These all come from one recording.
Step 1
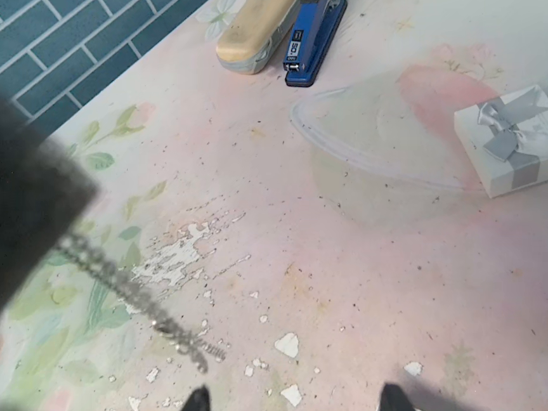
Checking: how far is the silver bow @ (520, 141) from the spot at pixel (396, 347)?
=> 0.19 meters
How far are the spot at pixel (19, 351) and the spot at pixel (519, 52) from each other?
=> 0.59 meters
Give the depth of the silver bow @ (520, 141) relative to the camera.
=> 0.35 meters
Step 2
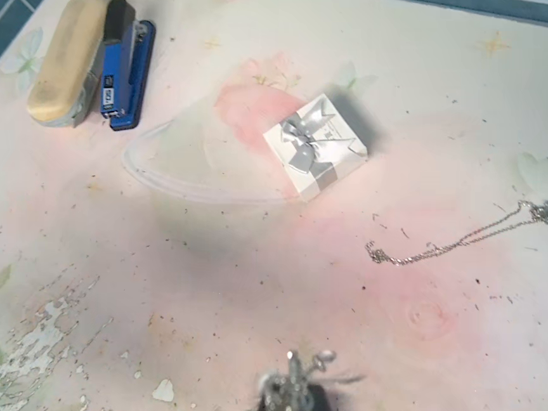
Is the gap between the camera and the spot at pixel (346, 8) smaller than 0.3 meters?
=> no
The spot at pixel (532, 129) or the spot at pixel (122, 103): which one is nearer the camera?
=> the spot at pixel (532, 129)
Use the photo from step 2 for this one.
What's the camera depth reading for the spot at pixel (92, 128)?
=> 0.54 meters
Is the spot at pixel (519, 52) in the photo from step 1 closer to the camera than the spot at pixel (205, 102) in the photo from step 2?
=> yes
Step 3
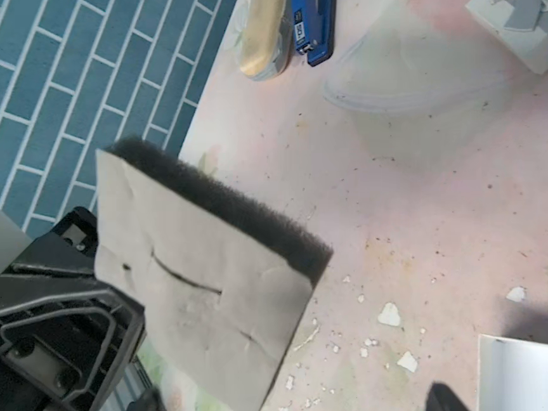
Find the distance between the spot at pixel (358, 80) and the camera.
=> 0.44 meters
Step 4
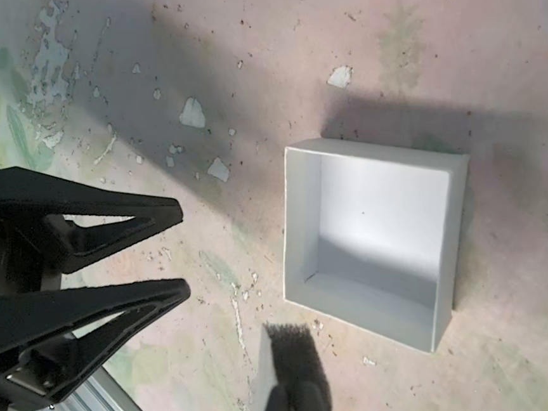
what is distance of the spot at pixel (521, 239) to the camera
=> 0.17 meters
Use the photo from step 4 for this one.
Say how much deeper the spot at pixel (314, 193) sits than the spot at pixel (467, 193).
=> 0.04 meters
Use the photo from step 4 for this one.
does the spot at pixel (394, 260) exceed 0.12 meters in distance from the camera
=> yes
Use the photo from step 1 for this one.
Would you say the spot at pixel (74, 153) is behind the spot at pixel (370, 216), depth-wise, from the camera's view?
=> yes
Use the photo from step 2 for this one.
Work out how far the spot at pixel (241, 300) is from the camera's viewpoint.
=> 0.42 meters
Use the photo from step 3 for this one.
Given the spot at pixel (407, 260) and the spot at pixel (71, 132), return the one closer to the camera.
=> the spot at pixel (407, 260)
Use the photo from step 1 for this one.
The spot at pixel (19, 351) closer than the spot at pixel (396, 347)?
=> no
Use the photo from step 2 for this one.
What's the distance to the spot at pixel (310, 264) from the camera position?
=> 0.42 meters
